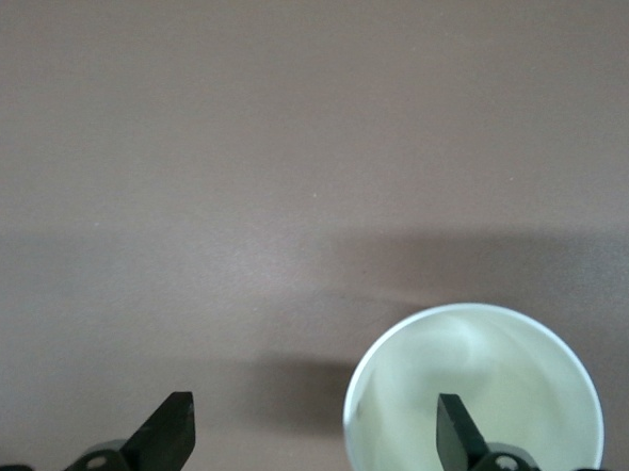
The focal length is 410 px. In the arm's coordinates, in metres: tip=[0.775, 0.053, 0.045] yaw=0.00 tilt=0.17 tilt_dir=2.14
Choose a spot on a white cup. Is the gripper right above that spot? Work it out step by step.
White cup: at (523, 386)
Going straight down, the gripper lands at: (330, 385)
Offset right in the image ≈ 0.094 m
Offset up in the image ≈ 0.001 m
Image right, in the arm's axes = (cos(yaw), sin(yaw)) = (cos(0.00), sin(0.00)) = (1.000, 0.000)
Image up, in the arm's axes = (-sin(yaw), cos(yaw)) = (0.000, 1.000)
Move = offset right × image right + offset up × image up = 0.094 × (1.000, 0.000) + 0.001 × (0.000, 1.000) = (0.094, 0.001) m
Goal = tip + move = (0.775, 0.053) + (0.094, 0.001) = (0.869, 0.054) m
Length of the move = √(0.094² + 0.001²) = 0.094 m
Lined up (within 0.02 m)? 0.094 ≥ 0.02, so no
